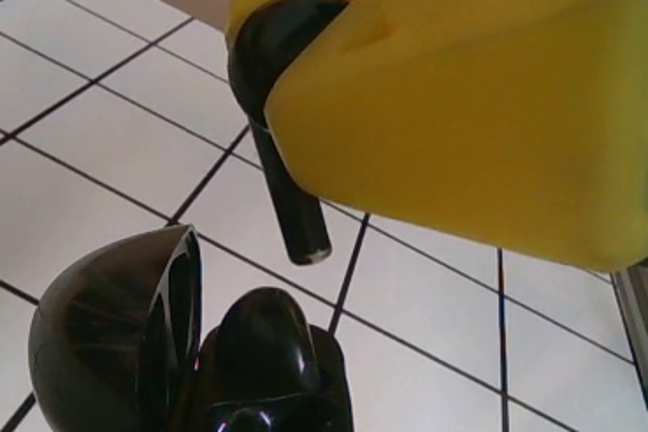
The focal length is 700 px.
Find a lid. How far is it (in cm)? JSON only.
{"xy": [115, 324], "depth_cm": 7.5}
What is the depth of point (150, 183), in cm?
39.3
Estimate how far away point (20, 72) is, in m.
0.428
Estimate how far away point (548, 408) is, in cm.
37.7
